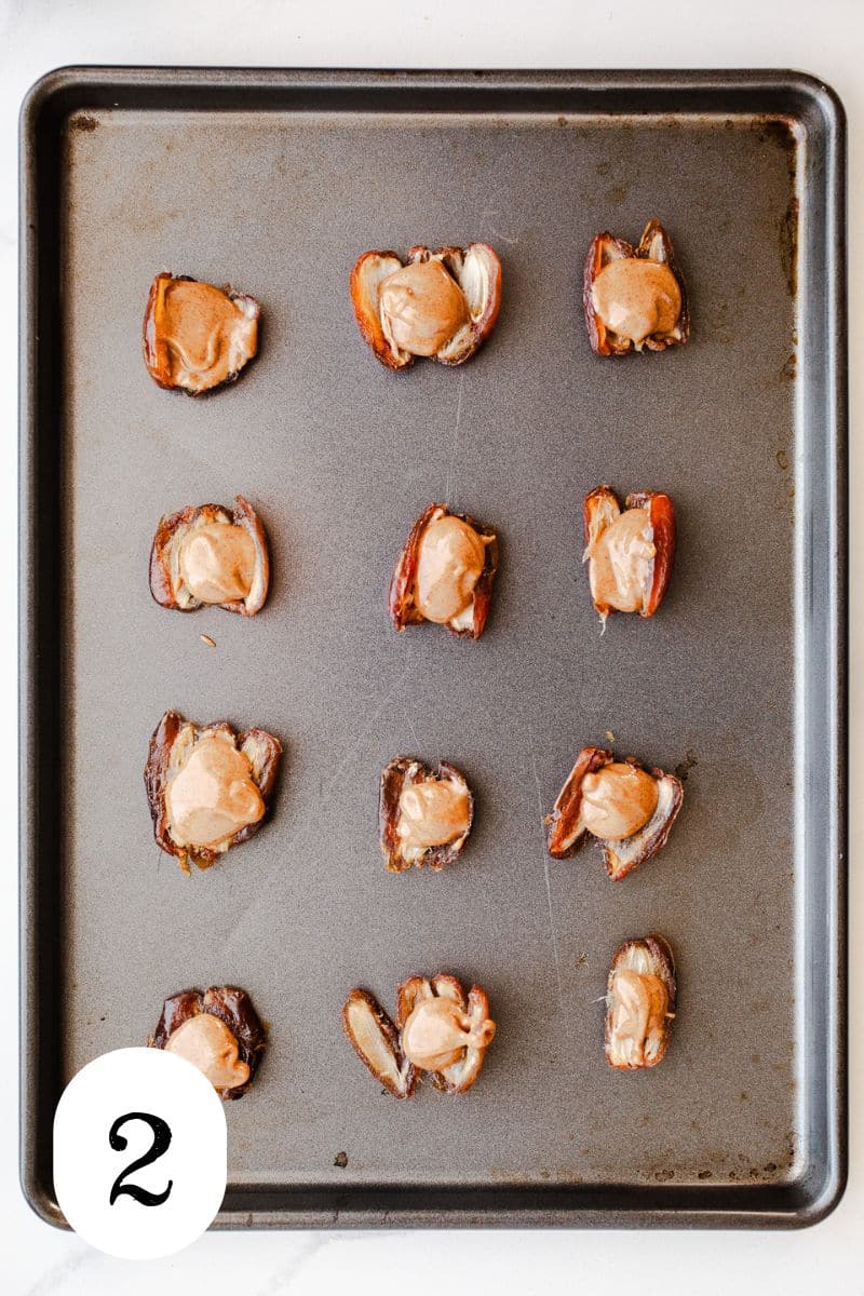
Looking through the camera, the metal baking sheet at (434, 691) is about 51 centimeters away.
In the real scene, the almond butter dollop at (213, 795) and the metal baking sheet at (434, 691) are separated by 9 centimeters, point to point.
Measured point to point, the point at (768, 927) and the date with nut butter at (207, 786) are 22 centimeters apart.
